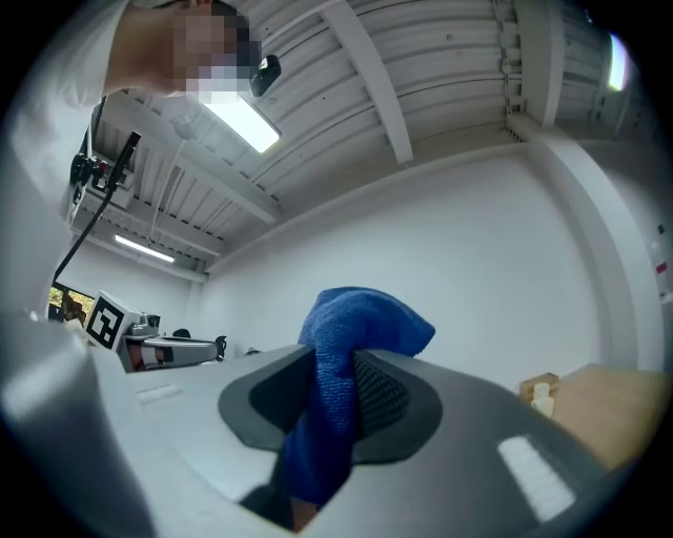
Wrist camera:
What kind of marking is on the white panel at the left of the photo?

A black-and-white square marker

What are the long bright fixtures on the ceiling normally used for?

Lighting the room

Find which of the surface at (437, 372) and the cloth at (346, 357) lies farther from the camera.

The cloth at (346, 357)

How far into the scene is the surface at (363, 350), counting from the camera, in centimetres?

9.5 cm

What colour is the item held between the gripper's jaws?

The item held in the gripper is blue.

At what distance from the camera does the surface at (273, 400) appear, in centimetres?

5.9 cm

